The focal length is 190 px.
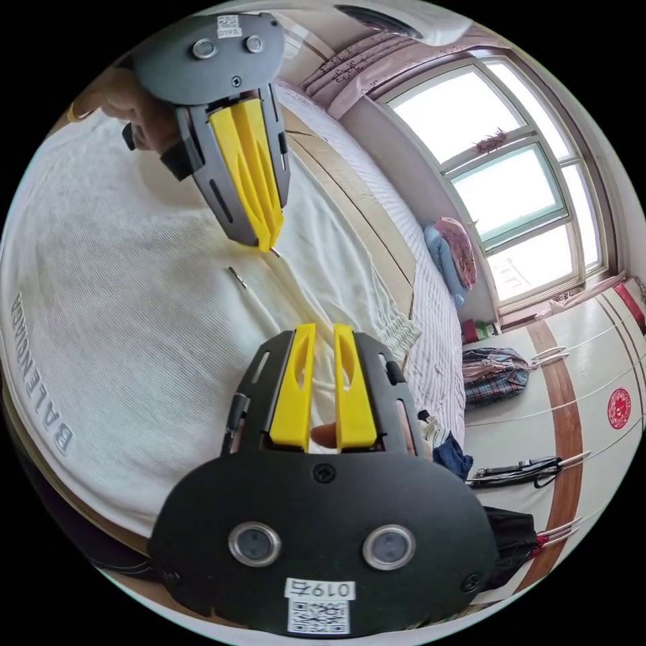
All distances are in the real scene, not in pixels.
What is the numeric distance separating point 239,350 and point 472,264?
2381mm

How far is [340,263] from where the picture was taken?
0.42 m

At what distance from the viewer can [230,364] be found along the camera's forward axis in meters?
0.19

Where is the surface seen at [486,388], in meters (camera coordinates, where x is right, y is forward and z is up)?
(1.808, 1.582, -0.664)

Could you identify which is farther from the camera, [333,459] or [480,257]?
[480,257]

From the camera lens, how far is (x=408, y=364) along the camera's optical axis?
0.59 m

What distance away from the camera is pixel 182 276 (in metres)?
0.18

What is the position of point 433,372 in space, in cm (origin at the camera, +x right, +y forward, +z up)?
(49.9, 76.6, -19.8)

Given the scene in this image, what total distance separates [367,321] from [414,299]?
590 millimetres

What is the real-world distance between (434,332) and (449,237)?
133.3 centimetres

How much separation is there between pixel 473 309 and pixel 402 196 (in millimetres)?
2003

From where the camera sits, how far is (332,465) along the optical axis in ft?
0.15

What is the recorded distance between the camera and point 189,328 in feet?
0.56

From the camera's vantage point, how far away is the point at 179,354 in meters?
0.16

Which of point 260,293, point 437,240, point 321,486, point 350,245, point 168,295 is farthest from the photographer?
point 437,240

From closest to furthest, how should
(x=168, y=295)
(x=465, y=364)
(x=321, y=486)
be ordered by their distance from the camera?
(x=321, y=486)
(x=168, y=295)
(x=465, y=364)

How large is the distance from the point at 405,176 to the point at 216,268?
2664 mm

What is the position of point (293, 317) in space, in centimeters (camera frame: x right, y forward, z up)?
(-4.2, 26.2, 1.6)

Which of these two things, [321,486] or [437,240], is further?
[437,240]

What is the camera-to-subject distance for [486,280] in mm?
2118

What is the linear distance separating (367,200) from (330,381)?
0.87 meters

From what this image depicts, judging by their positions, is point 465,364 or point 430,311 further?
point 465,364

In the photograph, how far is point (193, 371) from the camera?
165 millimetres
